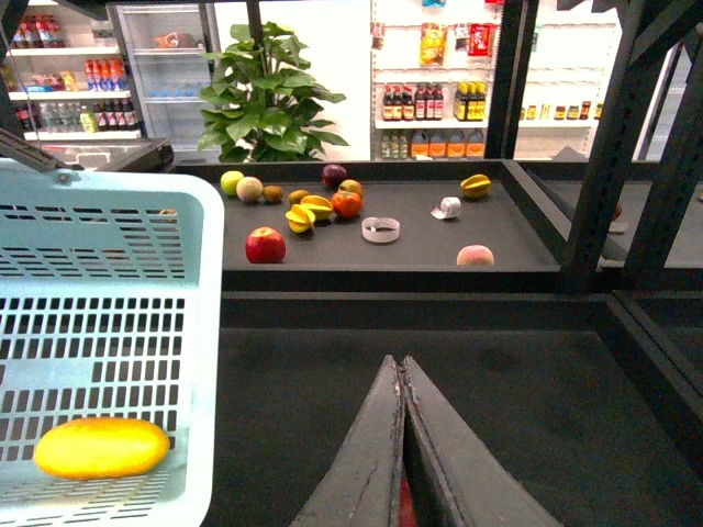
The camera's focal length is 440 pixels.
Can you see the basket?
Yes.

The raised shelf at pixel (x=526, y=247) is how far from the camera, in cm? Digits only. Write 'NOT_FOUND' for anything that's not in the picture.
105.8

